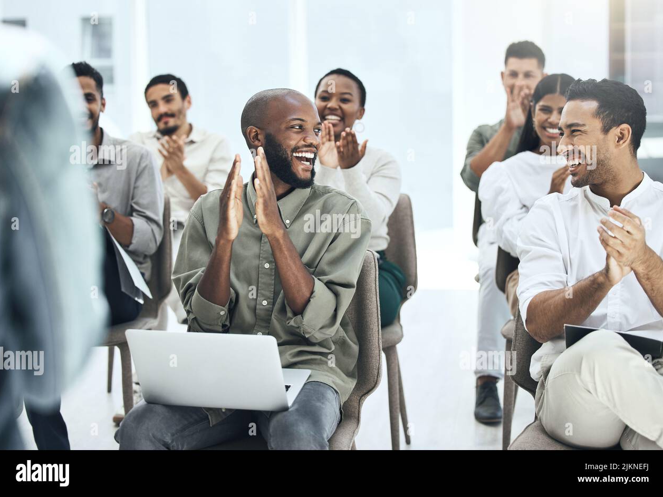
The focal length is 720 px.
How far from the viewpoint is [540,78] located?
3.13m

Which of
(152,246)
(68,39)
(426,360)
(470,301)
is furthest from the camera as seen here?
(68,39)

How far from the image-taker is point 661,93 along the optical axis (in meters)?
4.92

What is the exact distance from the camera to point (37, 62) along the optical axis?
1191mm

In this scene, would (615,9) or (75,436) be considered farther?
(615,9)

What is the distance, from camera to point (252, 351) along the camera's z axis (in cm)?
133

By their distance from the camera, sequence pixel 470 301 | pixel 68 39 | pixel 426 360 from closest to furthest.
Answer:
pixel 426 360 < pixel 470 301 < pixel 68 39

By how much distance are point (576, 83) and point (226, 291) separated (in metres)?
0.95

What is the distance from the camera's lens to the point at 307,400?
146cm

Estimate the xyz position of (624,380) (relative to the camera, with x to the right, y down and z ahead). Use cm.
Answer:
(52, 23, 126)

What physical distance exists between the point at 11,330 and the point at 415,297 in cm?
400

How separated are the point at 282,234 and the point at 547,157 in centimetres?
142

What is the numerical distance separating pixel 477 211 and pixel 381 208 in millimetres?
692

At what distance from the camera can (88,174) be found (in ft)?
8.31

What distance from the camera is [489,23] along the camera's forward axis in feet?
17.8

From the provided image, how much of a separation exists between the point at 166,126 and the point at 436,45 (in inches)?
114

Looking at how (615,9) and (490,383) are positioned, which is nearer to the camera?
(490,383)

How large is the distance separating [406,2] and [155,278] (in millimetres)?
3937

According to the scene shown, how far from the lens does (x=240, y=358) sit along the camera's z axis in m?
1.35

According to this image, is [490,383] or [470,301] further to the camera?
[470,301]

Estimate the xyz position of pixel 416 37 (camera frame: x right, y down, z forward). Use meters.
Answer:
(0.68, -1.69, 5.74)

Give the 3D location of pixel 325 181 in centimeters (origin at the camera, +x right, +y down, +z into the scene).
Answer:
(-2, -23, 247)

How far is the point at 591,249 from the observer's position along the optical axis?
63.7 inches
